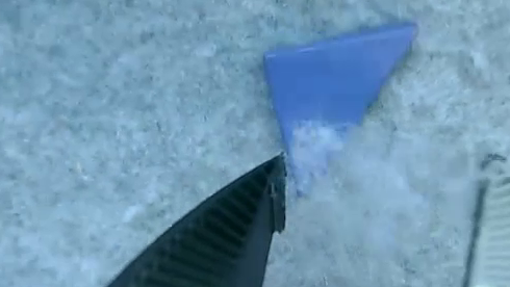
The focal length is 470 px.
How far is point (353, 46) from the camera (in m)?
0.14
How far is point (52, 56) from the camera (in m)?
0.15
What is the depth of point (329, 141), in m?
0.15
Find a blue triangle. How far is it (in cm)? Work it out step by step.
Location: (326, 82)
Edge pixels: (337, 37), (358, 123)
Size in pixels = √((358 − 337)² + (123 − 37)²) = 89 px
Real size ≈ 2.9 cm
Depth = focal length × real size / size in pixels = 470 × 2.9 / 89 = 15.3 cm
